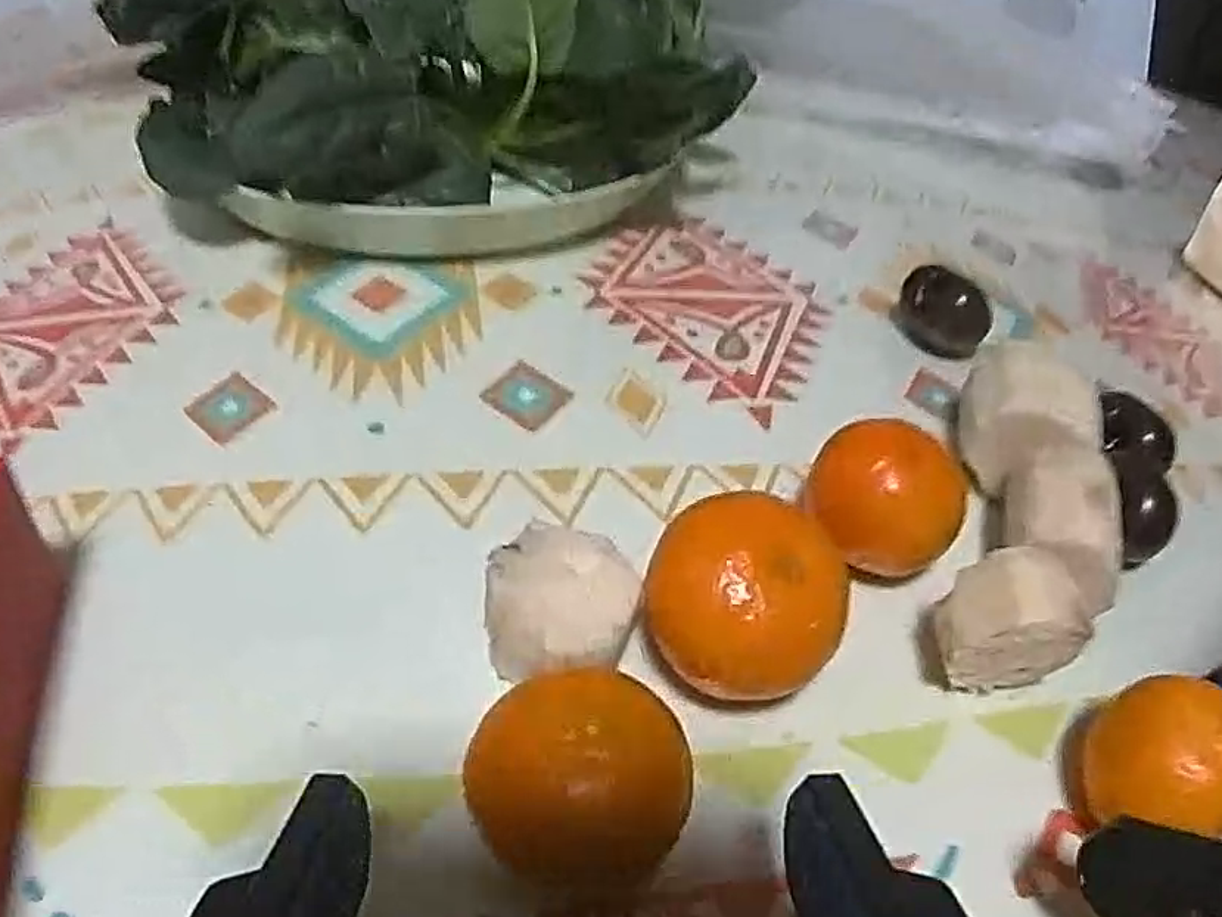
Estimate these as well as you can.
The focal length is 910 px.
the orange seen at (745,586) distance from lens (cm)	14.4
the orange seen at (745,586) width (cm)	3.5
